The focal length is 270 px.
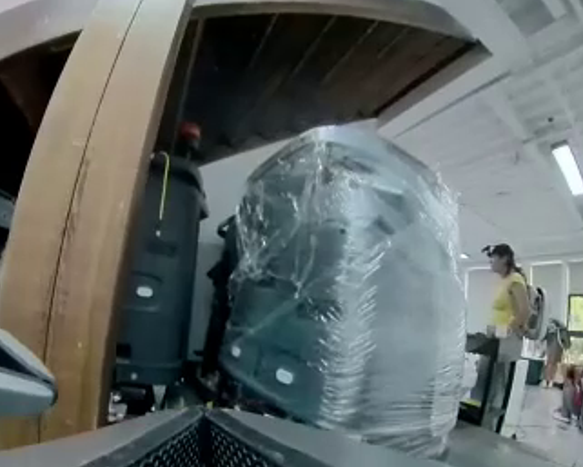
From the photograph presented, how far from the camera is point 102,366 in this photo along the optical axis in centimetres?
24.8

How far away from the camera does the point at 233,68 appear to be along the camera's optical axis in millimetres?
1101

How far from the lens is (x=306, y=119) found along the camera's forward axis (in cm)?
210.4

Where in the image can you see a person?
(507, 295)

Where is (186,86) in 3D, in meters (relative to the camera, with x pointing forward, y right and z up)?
(0.928, -0.359, 0.564)

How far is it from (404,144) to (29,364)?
11.475 feet

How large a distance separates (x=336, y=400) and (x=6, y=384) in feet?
1.955

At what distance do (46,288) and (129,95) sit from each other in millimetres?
289

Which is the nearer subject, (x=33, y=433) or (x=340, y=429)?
(x=33, y=433)

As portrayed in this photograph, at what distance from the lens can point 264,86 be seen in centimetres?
136.0

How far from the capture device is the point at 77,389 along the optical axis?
222 millimetres

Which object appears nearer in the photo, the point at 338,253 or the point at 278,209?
the point at 338,253

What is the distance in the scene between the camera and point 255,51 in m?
1.061

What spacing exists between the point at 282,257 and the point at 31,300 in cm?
57.9

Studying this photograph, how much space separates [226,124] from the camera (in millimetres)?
1563

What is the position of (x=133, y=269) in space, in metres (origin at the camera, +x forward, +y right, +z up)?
(0.775, -0.503, -0.110)

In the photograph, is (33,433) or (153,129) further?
(153,129)

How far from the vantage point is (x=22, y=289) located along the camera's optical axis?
0.210 m
